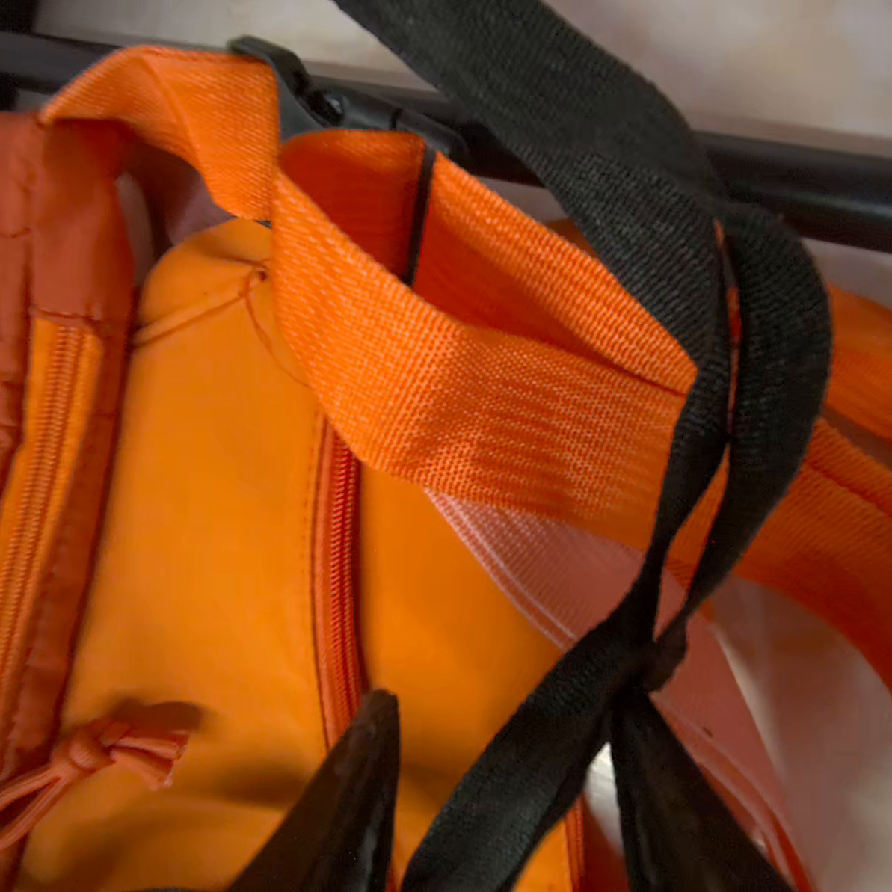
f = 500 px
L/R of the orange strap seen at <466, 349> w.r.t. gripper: left
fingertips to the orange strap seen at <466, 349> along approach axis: 0.033 m
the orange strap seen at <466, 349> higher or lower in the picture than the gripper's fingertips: higher
